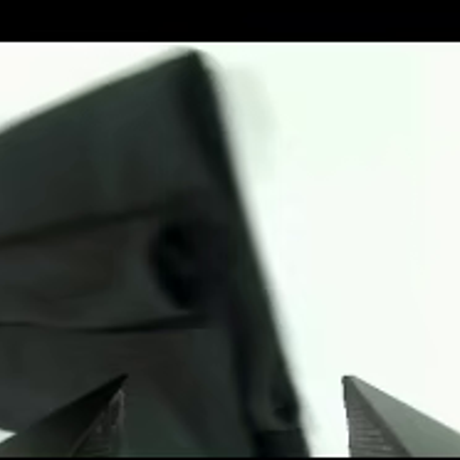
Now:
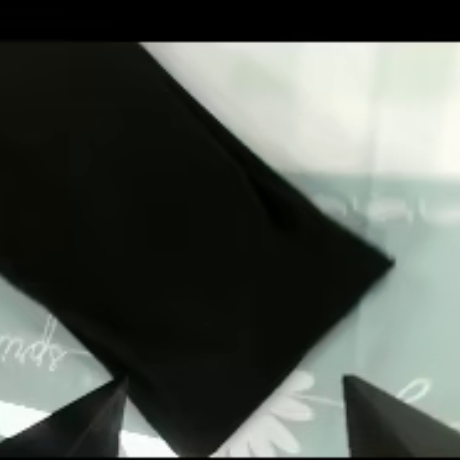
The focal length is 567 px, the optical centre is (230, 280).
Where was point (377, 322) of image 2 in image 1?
out of view
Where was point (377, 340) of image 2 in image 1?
out of view
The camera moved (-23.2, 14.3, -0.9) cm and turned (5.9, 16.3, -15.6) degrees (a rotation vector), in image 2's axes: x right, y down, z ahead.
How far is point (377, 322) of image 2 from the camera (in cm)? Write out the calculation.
In image 1: out of view, so can't triangulate
Depth by eye ~ 31.0 cm
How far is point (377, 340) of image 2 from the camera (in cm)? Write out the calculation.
In image 1: out of view, so can't triangulate
Depth by eye ~ 31.1 cm
